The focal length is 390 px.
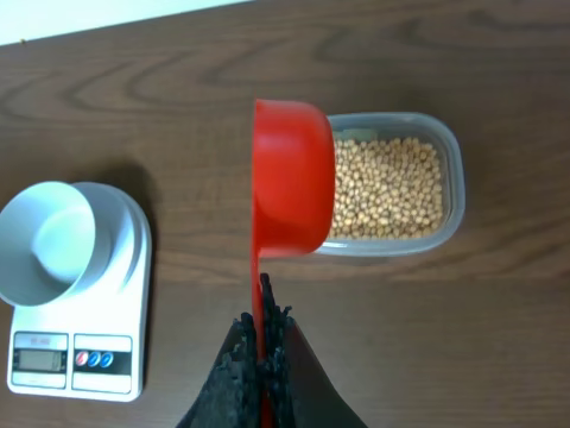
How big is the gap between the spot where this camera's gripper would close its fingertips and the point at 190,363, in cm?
31.5

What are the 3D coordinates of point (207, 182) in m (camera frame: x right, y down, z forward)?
(-0.087, -0.035, 0.424)

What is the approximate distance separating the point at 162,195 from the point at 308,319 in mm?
209

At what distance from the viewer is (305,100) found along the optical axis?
43.2 centimetres

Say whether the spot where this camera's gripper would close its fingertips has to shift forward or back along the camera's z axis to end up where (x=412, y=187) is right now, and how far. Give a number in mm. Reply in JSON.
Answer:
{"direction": "forward", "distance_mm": 250}

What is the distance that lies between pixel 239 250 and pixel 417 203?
0.18 meters

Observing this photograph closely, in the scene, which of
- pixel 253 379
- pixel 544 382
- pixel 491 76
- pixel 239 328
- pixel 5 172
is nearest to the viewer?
pixel 253 379

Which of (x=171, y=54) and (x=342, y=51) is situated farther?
(x=171, y=54)

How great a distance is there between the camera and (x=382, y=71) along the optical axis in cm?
42.7

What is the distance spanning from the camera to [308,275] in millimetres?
381

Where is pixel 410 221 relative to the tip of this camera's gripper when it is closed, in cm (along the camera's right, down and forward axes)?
(11.2, -2.8, 23.8)

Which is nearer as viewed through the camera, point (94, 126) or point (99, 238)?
point (99, 238)

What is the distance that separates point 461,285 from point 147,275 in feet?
0.99

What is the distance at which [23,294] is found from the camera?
1.130ft

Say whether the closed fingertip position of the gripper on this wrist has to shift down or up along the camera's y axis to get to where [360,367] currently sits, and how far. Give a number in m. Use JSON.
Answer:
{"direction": "down", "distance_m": 0.104}

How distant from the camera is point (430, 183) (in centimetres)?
33.8

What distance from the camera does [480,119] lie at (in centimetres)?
39.7

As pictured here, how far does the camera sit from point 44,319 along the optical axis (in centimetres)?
38.6

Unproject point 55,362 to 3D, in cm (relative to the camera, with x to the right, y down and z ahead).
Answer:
(-23.7, 15.3, 37.7)

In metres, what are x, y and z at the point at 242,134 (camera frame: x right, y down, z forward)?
(-0.048, -0.089, 0.432)

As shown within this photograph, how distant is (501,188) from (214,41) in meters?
0.36

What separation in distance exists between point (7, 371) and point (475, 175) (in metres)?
0.53

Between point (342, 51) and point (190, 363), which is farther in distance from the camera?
point (342, 51)

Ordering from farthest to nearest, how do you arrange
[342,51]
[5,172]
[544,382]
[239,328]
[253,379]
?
[5,172] → [342,51] → [544,382] → [239,328] → [253,379]

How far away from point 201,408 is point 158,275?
36.7cm

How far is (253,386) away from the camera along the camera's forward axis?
0.07 m

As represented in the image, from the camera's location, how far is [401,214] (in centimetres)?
33.9
